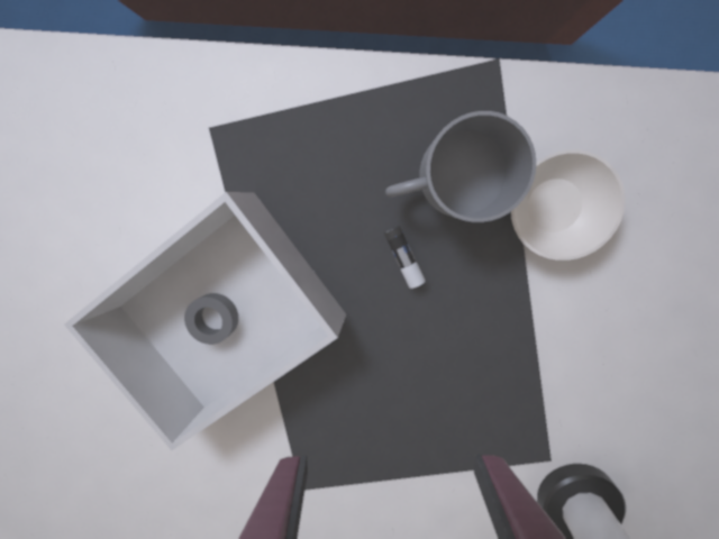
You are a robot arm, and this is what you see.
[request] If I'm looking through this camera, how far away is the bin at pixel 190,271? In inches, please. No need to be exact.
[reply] ~17 inches
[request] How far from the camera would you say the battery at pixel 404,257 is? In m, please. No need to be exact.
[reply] ~0.40 metres
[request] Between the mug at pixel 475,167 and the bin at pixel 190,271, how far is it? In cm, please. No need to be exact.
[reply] ~33 centimetres
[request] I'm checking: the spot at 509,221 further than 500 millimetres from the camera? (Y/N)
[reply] N
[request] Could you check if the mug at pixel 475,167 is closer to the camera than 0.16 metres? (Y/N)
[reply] N
